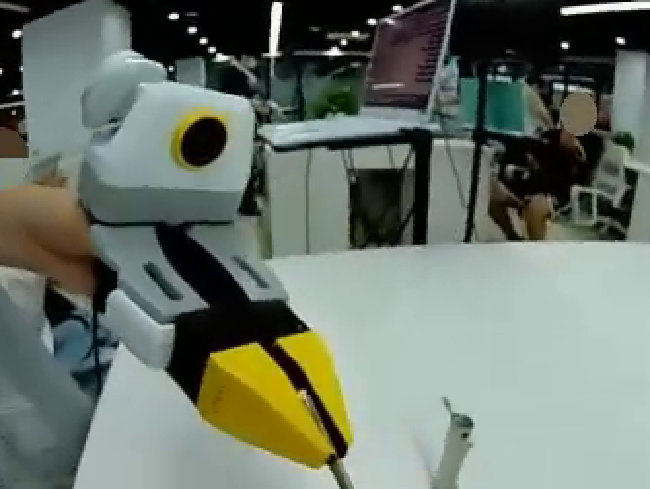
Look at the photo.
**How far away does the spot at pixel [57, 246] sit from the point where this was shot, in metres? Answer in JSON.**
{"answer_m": 0.185}

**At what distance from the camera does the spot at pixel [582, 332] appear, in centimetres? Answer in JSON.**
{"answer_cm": 38.1}

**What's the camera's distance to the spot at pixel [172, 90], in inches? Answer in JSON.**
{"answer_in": 6.1}

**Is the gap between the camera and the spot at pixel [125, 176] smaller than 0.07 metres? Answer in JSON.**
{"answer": false}

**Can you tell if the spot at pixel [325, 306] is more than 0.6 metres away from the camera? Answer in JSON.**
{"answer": false}

